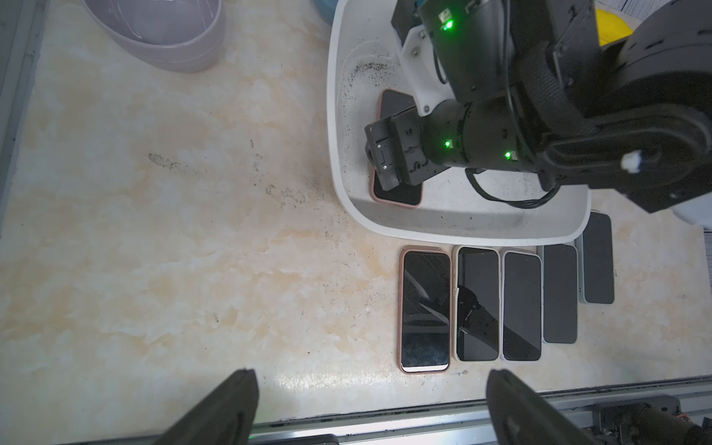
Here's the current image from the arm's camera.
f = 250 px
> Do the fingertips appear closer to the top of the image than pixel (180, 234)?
no
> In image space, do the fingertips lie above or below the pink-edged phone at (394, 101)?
below
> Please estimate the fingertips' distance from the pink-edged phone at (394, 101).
13.2 inches
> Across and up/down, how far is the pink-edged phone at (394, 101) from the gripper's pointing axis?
1.8 inches to the right, 3.3 inches up
